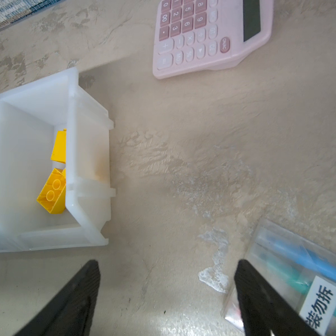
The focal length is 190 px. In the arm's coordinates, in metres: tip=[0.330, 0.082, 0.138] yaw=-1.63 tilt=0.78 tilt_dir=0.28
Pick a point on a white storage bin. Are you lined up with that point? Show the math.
White storage bin: pixel (88, 139)
Spot straight below the gripper: (200, 244)
Offset right in the picture ~ -0.114 m
Offset up in the picture ~ 0.106 m
Picture right, in the arm's axes = (cos(yaw), sin(yaw)) = (cos(-1.63), sin(-1.63)) = (-0.059, -0.998)
Picture up, in the arm's axes = (-sin(yaw), cos(yaw)) = (0.998, -0.059)
Move = offset right * picture right + offset up * picture up = -0.114 * (-0.059, -0.998) + 0.106 * (0.998, -0.059) = (0.113, 0.108) m
Goal = tip + move = (0.330, 0.082) + (0.113, 0.108) = (0.443, 0.190) m
Distance to move = sqrt(0.113**2 + 0.108**2) = 0.156 m
Lined up (within 0.02 m)? 0.156 >= 0.02, so no
